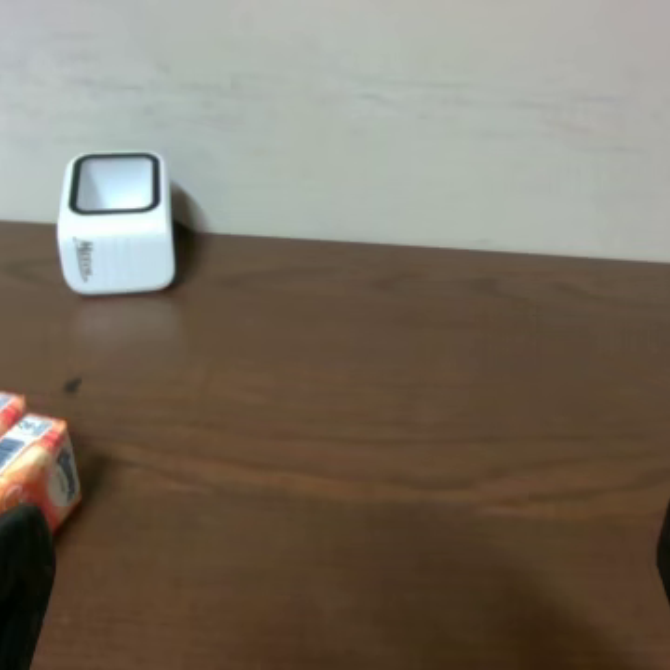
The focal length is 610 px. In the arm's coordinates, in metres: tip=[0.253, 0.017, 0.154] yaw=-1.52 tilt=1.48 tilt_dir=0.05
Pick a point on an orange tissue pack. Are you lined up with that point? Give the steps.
Orange tissue pack: at (25, 471)
Spot straight below the gripper: below the image
Error right in the image: about -0.137 m
Error up in the image: about 0.129 m
Image right, in the arm's axes = (cos(yaw), sin(yaw)) = (cos(-1.52), sin(-1.52)) = (0.051, -0.999)
Image up, in the arm's axes = (-sin(yaw), cos(yaw)) = (0.999, 0.051)
Move = error right * image right + error up * image up = -0.137 * (0.051, -0.999) + 0.129 * (0.999, 0.051) = (0.122, 0.143) m
Goal = tip + move = (0.253, 0.017) + (0.122, 0.143) = (0.375, 0.160) m
Length of the move = sqrt(0.122^2 + 0.143^2) = 0.188 m
Lined up (within 0.02 m)? 0.188 >= 0.02, so no
